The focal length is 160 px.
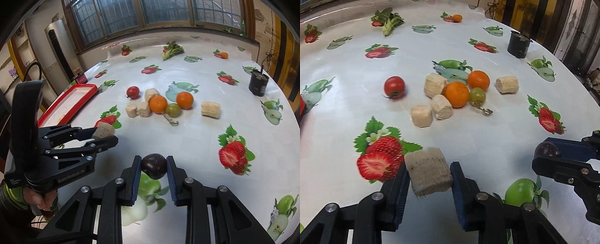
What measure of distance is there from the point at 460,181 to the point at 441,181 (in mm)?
13

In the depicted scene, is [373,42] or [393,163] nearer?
[393,163]

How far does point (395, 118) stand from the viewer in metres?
0.194

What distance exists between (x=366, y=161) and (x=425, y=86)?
125 millimetres

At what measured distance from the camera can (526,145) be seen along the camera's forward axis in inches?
7.84

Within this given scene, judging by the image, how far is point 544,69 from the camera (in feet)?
1.180

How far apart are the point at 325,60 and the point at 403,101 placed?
10.47 inches

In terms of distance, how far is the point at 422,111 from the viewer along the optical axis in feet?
0.601

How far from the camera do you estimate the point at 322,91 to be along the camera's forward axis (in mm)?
207

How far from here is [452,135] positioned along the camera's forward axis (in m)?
0.192

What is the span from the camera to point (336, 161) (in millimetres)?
142

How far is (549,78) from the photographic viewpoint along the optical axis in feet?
1.118

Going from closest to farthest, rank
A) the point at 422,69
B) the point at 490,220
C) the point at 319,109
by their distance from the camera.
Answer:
1. the point at 490,220
2. the point at 319,109
3. the point at 422,69

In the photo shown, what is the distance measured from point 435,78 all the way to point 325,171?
18.4 centimetres

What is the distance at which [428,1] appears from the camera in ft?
1.575

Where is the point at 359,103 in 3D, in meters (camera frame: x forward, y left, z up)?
(0.201, 0.130, 0.028)

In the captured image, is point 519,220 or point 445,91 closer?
point 519,220

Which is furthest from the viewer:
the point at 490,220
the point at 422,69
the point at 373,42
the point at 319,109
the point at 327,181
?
the point at 373,42

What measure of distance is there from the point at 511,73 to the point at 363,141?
312 mm

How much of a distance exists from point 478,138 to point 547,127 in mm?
134

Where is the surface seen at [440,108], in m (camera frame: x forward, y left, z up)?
(0.189, 0.011, 0.016)

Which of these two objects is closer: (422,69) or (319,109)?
(319,109)

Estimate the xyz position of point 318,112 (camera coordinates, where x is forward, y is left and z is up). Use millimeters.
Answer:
(178, 196, 16)
